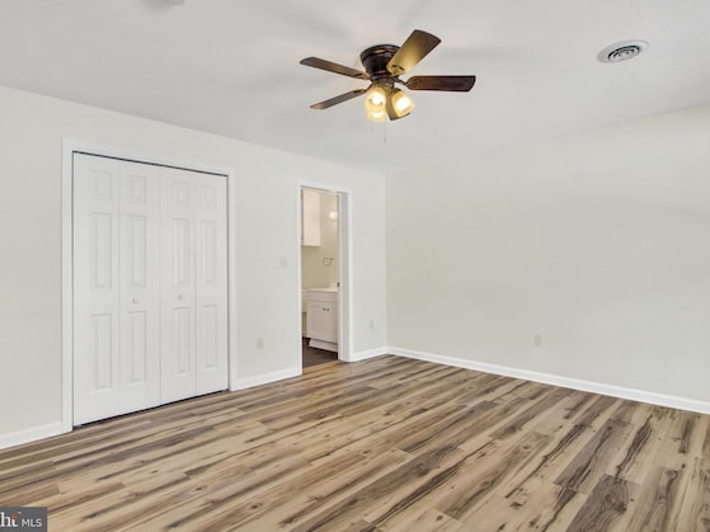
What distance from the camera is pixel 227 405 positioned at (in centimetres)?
350

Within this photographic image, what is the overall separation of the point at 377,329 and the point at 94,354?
325 centimetres

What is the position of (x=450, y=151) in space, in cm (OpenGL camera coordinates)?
(106, 127, -436)

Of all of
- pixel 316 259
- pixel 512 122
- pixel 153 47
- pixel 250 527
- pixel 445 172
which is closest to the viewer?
pixel 250 527

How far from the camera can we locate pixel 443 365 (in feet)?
15.6

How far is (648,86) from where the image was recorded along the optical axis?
2.76 meters

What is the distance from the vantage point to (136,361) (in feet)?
11.1

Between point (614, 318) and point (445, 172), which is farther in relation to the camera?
point (445, 172)

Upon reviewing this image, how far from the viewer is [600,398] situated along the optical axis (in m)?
3.50

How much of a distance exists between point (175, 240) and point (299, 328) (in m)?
1.58

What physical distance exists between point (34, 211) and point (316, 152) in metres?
2.53

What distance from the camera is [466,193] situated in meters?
4.61

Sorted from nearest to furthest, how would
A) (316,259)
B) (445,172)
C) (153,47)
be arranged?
(153,47)
(445,172)
(316,259)

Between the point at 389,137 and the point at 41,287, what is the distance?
3097 millimetres

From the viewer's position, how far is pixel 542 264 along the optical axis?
3986 mm

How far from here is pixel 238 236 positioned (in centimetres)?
395

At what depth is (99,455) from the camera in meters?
2.62

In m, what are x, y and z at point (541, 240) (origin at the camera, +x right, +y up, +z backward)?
(1.91, 0.26, -4.00)

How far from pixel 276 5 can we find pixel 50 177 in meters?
2.20

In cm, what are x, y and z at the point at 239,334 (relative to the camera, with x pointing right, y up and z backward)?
(-114, -68, -396)

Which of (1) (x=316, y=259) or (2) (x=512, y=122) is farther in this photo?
(1) (x=316, y=259)

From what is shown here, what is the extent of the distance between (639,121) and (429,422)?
3.13m

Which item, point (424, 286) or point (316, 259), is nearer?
point (424, 286)
